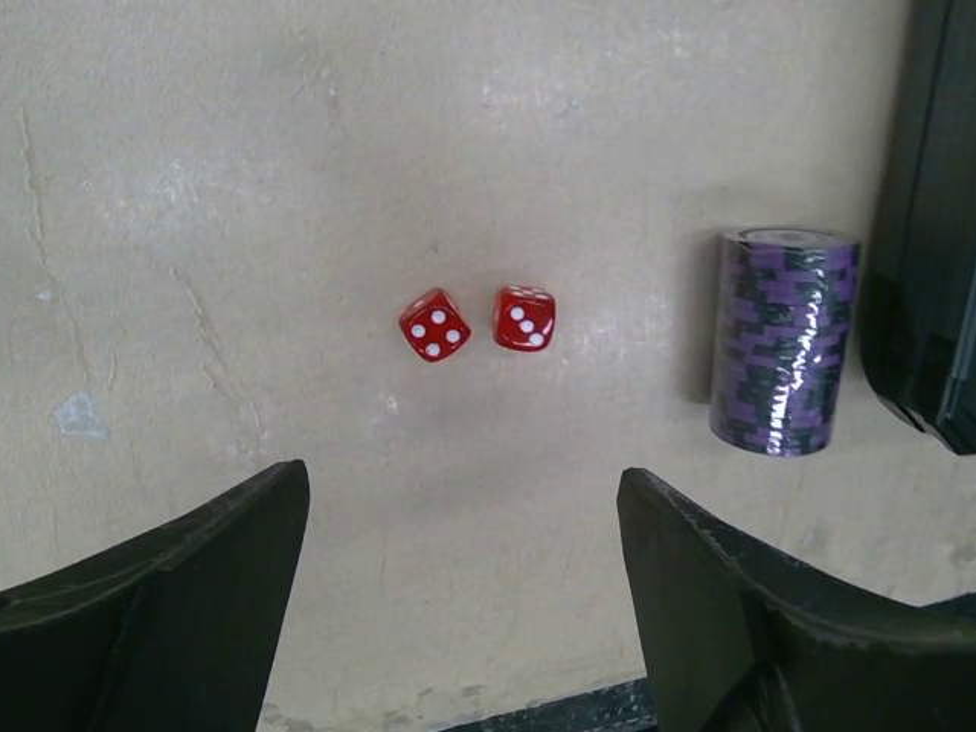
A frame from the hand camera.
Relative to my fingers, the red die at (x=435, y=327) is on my left.
